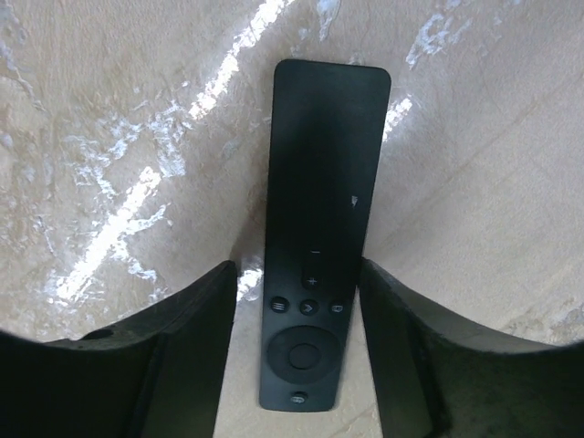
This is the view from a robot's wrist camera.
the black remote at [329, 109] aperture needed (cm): 4
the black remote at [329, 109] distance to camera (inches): 5
